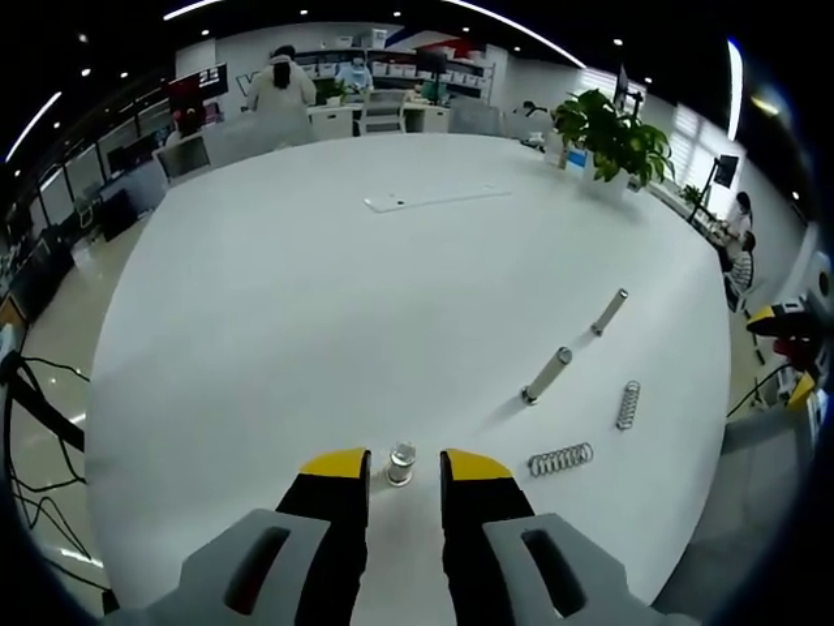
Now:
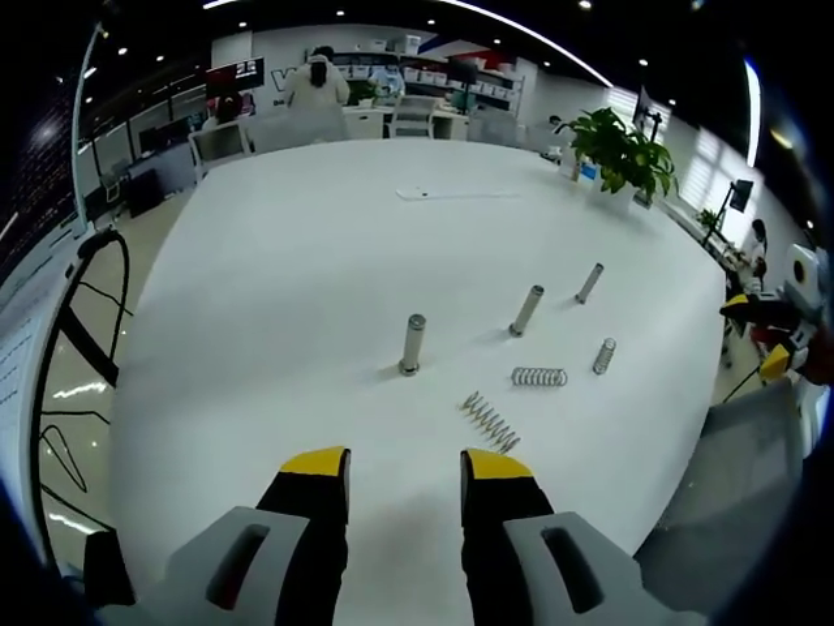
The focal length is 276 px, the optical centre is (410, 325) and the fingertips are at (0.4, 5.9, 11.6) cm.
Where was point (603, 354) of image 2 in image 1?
[627, 401]
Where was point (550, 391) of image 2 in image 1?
[575, 470]
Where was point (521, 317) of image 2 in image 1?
[538, 383]
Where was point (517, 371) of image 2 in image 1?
[535, 459]
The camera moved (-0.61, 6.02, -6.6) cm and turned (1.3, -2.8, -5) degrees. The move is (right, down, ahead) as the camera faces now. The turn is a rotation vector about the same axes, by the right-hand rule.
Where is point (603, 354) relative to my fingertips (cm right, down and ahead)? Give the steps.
In image 1: (627, 401)
Lens distortion: too large to triangulate
Depth by eye: about 24.4 cm
Right of the camera: about 20.9 cm
Down from the camera: about 3.1 cm
From the fingertips = (right, down, depth) - fingertips = (20.9, 3.1, 24.4) - (0.4, 5.9, 11.6) = (20.5, -2.8, 12.8) cm
Between the fingers? no
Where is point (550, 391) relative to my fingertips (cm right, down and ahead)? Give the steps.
In image 1: (575, 470)
Lens distortion: too large to triangulate
Depth by eye: about 21.8 cm
Right of the camera: about 12.5 cm
Down from the camera: about 5.9 cm
From the fingertips = (right, down, depth) - fingertips = (12.5, 5.9, 21.8) - (0.4, 5.9, 11.6) = (12.1, 0.0, 10.2) cm
Between the fingers? no
